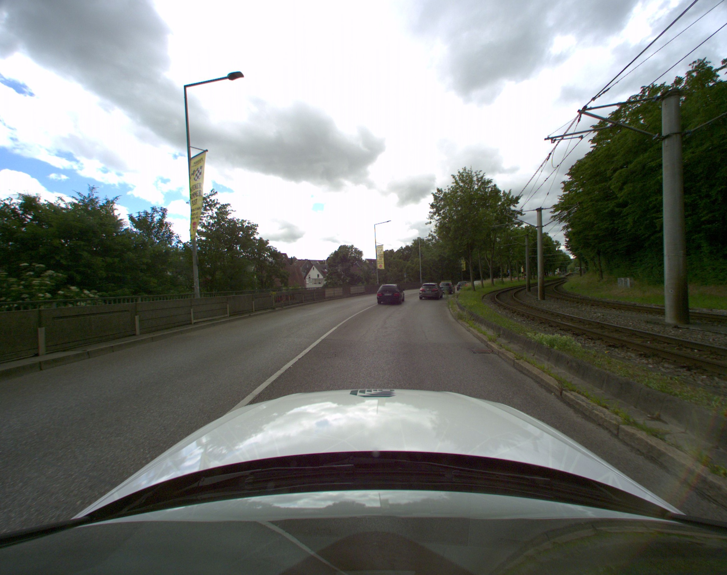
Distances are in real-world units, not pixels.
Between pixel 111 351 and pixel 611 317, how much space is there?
1504 cm

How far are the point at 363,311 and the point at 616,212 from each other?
2379 cm

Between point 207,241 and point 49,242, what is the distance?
8829mm

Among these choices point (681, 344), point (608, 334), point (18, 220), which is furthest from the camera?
point (18, 220)

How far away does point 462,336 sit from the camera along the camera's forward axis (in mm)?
8173

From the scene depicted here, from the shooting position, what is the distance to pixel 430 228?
31.3 meters

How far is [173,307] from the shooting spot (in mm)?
8859

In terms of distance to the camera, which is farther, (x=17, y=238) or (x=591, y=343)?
(x=17, y=238)

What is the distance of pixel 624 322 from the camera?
8795mm

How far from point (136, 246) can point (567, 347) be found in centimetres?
1812

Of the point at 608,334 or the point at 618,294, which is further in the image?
the point at 618,294

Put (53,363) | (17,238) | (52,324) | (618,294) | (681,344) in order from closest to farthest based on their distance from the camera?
(53,363)
(52,324)
(681,344)
(17,238)
(618,294)

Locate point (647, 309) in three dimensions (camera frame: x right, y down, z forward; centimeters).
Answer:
(1125, 93, 1099)

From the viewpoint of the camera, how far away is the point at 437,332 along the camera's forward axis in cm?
886

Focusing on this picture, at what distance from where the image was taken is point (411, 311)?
15186 mm

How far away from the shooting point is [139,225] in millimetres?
18084

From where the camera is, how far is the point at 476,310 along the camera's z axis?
11360mm

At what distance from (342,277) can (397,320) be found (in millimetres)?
42099

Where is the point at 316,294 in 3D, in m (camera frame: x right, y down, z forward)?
(-4.31, 0.70, 22.37)

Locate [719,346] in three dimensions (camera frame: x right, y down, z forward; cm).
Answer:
(742, 126, 575)

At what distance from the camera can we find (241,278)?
2144 centimetres

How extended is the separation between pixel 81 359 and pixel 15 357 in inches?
34.3
